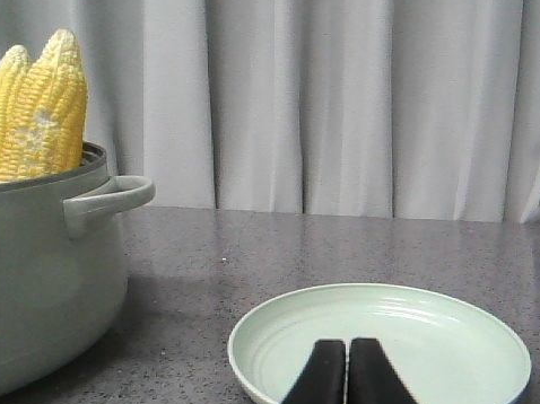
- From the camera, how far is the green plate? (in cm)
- Around 38.7 cm.
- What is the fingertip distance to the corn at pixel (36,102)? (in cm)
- Around 35.5 cm.
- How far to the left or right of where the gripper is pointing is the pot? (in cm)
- Left by 16.9 cm.
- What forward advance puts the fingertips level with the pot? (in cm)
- Around 20.3 cm.
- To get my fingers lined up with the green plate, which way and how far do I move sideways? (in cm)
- Right by 7.8 cm.
